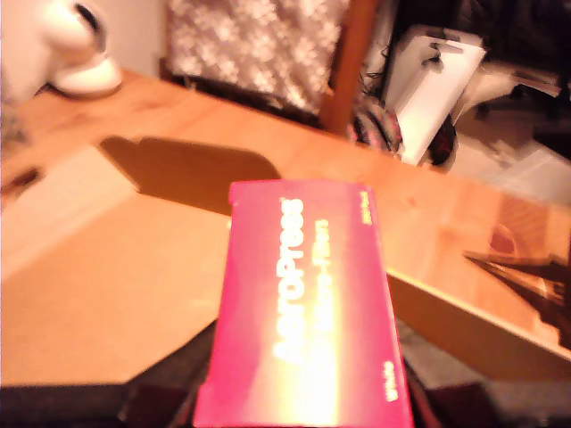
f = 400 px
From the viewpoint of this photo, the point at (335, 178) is 0.446 metres away.
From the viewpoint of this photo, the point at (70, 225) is 0.352 metres away.
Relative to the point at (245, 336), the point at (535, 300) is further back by 0.263 metres.
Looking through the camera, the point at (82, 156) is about 0.381 metres away.
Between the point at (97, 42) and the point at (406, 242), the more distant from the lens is the point at (97, 42).
